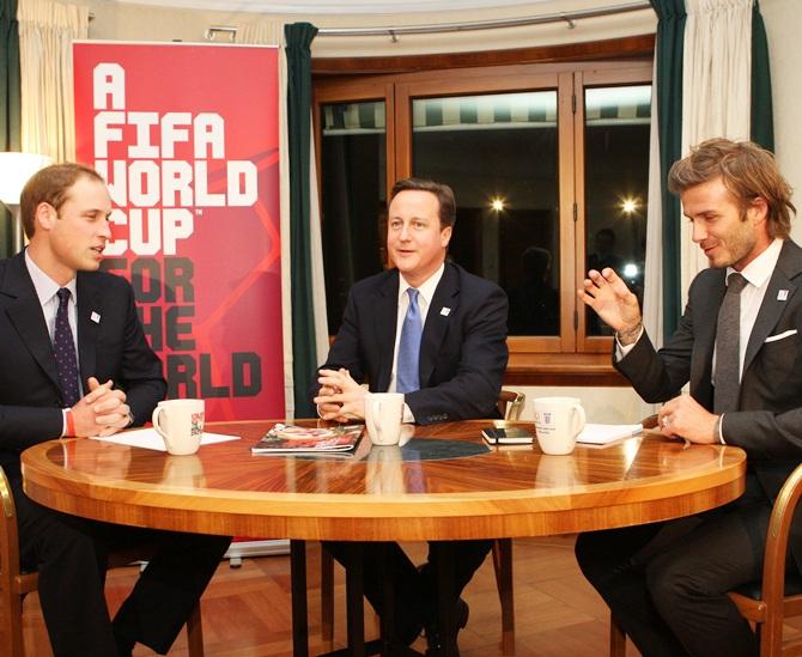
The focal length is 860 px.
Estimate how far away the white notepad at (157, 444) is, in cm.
185.7
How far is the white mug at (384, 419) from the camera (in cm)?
171.5
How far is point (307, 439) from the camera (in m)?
1.732
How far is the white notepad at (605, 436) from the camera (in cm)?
183.7
